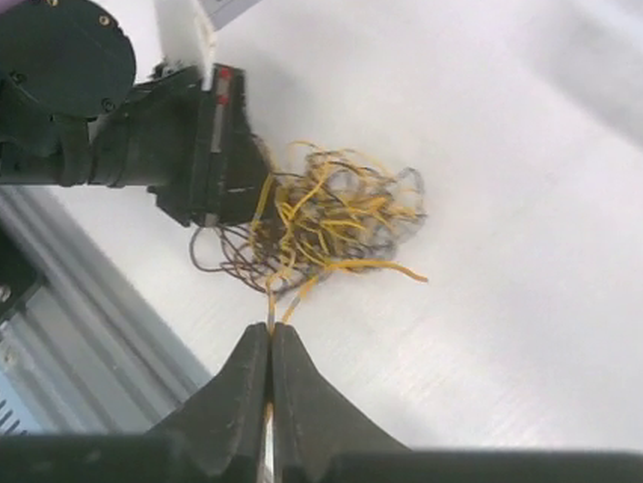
**Question:** the depth at the surface at (198, 355)?
**Answer:** 17.3 inches.

**Question:** is the camera less than 6 inches away from the surface at (347, 414)
Answer yes or no.
**Answer:** Yes.

**Question:** What's the camera depth reading for the surface at (47, 193)?
**Answer:** 19.9 inches.

**Question:** quick q: the surface at (334, 32) under 30 inches from the cam? Answer yes or no.
**Answer:** Yes.

**Question:** If I'm looking through this camera, how far away is the surface at (621, 370)?
**Answer:** 15.3 inches.

**Question:** Can you tell me whether the surface at (174, 97) or the surface at (443, 378) is closer to the camera?
**Answer:** The surface at (174, 97).

**Question:** How far is it from the surface at (443, 378) over to the surface at (47, 193)?
**Answer:** 14.4 inches.

**Question:** How far apart, point to point, are the surface at (621, 370) and the surface at (198, 355)?
**Answer:** 11.4 inches.

